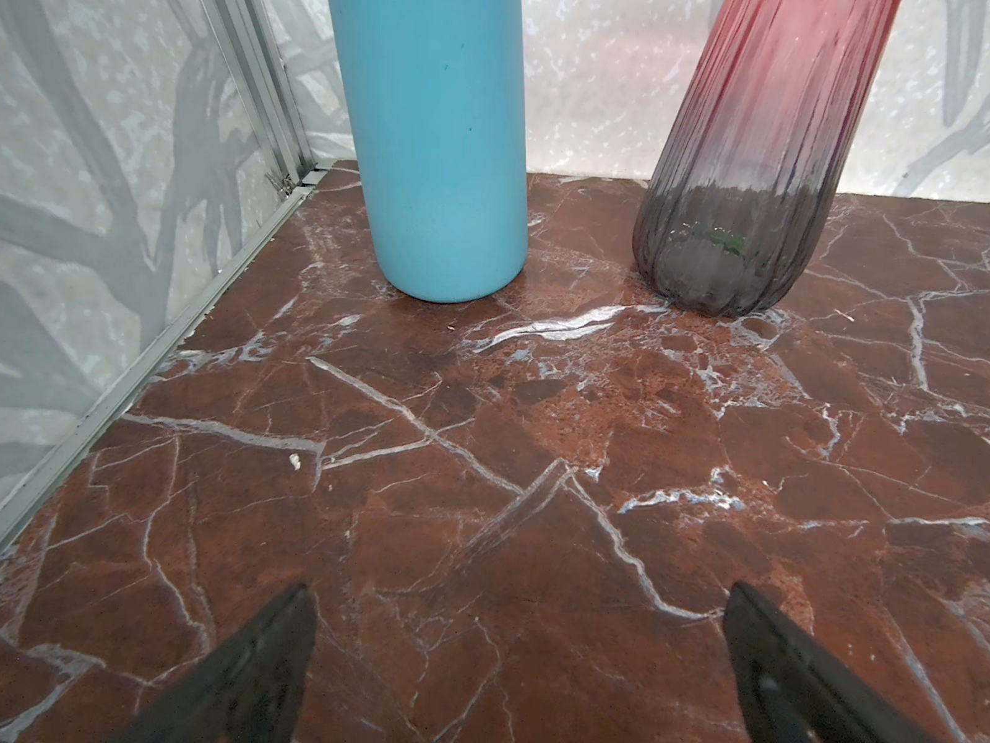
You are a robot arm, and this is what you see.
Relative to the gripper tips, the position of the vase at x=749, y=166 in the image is higher.
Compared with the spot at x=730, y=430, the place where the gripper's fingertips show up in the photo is lower.
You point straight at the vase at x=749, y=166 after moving 11.8 centimetres right and 7.9 centimetres up.
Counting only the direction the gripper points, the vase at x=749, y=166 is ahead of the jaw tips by 17.0 centimetres.
